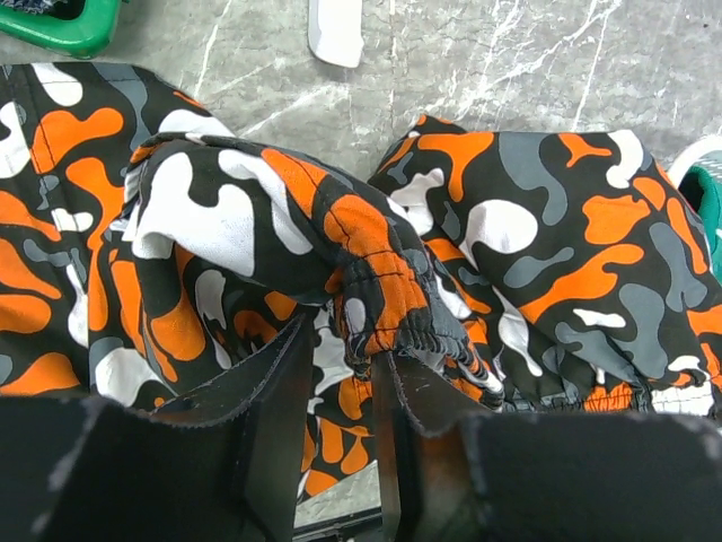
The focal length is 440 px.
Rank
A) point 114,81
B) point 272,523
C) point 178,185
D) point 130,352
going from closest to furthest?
point 272,523 → point 178,185 → point 130,352 → point 114,81

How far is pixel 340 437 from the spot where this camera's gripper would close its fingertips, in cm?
17.3

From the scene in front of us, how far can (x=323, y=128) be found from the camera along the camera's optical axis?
29.8 centimetres

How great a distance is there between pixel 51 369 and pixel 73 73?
0.516 feet

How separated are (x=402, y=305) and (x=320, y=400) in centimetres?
16.4

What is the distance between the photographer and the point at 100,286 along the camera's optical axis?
8.22 inches

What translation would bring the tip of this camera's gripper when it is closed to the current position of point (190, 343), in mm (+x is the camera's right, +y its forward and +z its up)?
(-59, 18, -9)

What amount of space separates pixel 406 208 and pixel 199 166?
6.22 inches

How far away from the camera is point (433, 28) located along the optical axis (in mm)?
326

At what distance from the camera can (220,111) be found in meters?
0.27

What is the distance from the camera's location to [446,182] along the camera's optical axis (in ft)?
0.81

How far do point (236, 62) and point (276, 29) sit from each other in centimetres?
3.5

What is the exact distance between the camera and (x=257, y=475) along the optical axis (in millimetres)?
75

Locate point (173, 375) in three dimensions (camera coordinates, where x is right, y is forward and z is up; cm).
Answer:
(-7.3, 17.1, -3.9)

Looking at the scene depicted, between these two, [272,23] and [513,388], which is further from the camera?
[272,23]

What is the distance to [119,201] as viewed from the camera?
0.25 metres

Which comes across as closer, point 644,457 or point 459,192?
point 644,457

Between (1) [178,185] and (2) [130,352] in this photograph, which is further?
(2) [130,352]

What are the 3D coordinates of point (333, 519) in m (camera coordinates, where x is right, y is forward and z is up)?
(-0.019, 0.326, -0.183)

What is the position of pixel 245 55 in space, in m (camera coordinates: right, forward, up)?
(-0.072, 0.275, 0.137)

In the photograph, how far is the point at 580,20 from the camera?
382 millimetres

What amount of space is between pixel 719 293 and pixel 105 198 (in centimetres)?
34.1

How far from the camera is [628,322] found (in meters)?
0.21

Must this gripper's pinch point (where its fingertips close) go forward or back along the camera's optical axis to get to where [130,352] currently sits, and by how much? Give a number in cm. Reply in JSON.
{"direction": "forward", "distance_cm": 6.6}

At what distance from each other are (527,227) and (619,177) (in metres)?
0.06

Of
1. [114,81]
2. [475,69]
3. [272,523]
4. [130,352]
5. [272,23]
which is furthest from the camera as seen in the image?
[475,69]

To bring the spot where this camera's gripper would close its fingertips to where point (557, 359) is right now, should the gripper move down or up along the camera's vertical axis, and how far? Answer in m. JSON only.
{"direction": "down", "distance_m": 0.028}
